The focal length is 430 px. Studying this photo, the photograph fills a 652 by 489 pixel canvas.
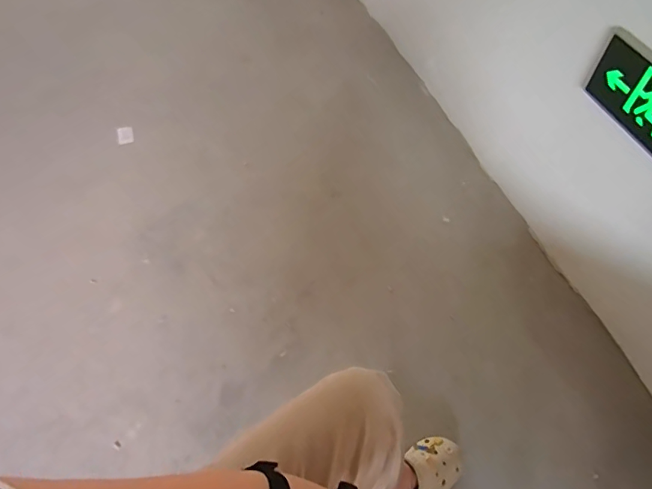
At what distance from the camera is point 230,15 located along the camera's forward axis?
6.548ft

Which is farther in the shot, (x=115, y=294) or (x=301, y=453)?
(x=115, y=294)

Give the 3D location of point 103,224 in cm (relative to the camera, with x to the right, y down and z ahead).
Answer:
(-72.1, -6.6, 147.3)

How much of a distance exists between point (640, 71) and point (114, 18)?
79.39 inches

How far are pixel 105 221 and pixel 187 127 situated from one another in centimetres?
47.5

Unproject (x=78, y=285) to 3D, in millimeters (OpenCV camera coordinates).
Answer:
(-702, 117, 1295)

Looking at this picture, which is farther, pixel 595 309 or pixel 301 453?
pixel 595 309

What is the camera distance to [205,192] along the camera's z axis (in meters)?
1.44

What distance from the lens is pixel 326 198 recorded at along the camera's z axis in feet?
4.65

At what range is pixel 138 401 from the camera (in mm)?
1000

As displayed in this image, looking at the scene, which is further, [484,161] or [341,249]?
[484,161]

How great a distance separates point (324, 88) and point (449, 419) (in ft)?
4.43

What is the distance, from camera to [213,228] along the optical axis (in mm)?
1355

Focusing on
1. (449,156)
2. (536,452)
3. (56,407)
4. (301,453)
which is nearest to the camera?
(301,453)

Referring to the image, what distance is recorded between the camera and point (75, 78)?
5.877 feet

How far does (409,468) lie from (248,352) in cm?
49.0

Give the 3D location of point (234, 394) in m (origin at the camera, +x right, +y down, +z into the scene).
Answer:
(-0.220, 0.364, 1.070)

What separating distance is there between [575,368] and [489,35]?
1161mm

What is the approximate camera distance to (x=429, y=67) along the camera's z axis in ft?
5.68

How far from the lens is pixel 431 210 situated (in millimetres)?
1358

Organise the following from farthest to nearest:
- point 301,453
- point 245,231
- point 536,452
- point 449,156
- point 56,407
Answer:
point 449,156 → point 245,231 → point 56,407 → point 536,452 → point 301,453

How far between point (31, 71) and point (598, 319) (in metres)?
2.20

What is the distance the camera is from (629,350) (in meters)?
1.05
